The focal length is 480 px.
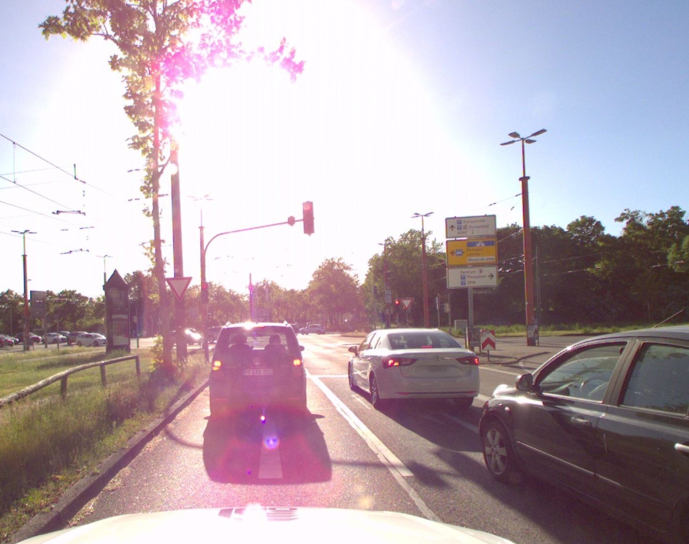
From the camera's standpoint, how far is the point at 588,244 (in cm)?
6788

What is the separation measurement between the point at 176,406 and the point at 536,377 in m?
5.98

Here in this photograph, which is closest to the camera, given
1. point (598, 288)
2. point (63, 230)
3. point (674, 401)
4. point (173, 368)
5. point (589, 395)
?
point (674, 401)

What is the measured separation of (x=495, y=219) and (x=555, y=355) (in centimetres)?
2029

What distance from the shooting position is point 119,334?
27780mm

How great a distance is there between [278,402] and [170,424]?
1.90 m

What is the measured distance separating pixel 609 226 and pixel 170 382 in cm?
7625

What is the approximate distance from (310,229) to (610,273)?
7399cm

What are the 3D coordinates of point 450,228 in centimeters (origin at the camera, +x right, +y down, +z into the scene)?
(459, -189, 2394)

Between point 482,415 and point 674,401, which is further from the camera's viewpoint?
point 482,415

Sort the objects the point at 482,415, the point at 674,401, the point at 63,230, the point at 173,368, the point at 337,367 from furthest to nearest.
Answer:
1. the point at 63,230
2. the point at 337,367
3. the point at 173,368
4. the point at 482,415
5. the point at 674,401

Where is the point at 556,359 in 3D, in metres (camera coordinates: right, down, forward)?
(1.73, 0.75, 4.45)

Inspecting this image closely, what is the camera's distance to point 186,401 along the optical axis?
890 cm

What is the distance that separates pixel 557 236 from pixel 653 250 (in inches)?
463

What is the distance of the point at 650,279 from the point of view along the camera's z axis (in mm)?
65596

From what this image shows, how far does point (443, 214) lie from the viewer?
24058 mm

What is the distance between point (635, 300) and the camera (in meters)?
69.2

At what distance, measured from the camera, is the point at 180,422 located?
284 inches

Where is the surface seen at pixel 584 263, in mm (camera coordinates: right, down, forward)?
(28431, -617, 66860)

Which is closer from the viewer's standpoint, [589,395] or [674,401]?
[674,401]

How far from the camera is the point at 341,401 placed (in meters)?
9.53

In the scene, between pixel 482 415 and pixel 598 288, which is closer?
pixel 482 415

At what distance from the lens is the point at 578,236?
238 feet
